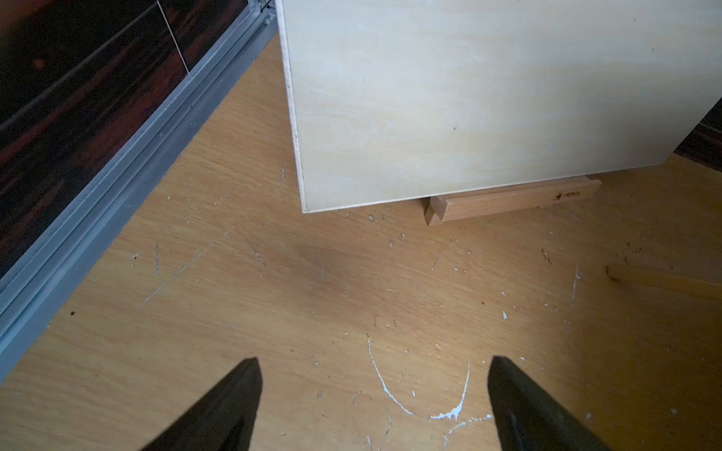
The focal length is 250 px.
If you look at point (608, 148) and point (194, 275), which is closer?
point (194, 275)

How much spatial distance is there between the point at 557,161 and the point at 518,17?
0.504ft

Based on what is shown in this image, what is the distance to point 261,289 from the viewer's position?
22.3 cm

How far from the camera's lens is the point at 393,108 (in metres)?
0.17

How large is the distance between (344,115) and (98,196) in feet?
0.92

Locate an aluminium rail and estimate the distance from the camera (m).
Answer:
(117, 176), 0.276 m

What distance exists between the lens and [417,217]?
0.928 feet

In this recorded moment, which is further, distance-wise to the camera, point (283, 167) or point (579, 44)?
point (283, 167)

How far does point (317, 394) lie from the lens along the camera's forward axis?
0.20 m

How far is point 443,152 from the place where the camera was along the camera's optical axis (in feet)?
0.67

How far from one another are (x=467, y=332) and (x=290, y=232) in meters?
0.20

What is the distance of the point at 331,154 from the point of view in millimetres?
173

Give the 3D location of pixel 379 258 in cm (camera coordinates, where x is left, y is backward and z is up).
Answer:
(-1.1, -25.6, -2.9)

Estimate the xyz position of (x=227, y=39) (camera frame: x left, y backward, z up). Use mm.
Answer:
(218, -389, 272)

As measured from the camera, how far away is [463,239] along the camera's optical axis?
0.28 m

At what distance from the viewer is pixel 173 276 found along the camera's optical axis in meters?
0.21

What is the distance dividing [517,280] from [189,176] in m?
0.36

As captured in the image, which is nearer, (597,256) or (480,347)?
(480,347)
